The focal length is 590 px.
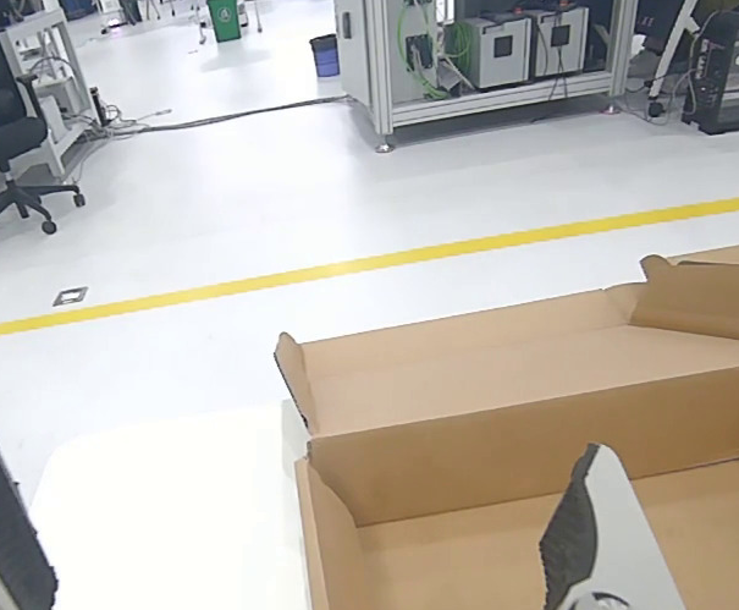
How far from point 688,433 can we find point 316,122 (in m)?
3.586

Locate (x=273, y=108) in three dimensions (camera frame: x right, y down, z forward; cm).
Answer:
(-64.3, -128.6, 406.9)

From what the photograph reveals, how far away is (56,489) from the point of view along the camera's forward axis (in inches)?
15.90

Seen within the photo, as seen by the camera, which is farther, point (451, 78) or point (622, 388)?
point (451, 78)

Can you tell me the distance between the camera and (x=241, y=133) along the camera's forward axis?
374.2cm

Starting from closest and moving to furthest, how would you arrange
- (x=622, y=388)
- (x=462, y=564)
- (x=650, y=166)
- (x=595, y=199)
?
(x=462, y=564) → (x=622, y=388) → (x=595, y=199) → (x=650, y=166)

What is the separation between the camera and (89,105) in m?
4.101

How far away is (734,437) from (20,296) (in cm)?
256.1

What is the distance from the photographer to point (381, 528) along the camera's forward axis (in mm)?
353

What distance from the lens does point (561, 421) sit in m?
0.363

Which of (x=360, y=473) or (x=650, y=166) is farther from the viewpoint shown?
(x=650, y=166)

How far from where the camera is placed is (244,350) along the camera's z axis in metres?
1.843

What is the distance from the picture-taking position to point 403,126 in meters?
3.441

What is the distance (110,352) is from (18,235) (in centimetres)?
143.0

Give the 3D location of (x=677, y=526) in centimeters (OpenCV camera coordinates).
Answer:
(17.9, 12.8, 34.6)

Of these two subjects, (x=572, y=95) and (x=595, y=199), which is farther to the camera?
(x=572, y=95)

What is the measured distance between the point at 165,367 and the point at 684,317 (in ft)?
5.179

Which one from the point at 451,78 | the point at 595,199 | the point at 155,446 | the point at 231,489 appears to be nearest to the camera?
the point at 231,489

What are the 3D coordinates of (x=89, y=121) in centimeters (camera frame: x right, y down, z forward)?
(-185.6, -123.7, 389.8)

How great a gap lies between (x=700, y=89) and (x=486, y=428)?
3.181 metres

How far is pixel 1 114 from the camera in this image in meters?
2.823

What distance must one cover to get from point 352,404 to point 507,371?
4.43 inches

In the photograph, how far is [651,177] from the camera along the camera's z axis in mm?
2606
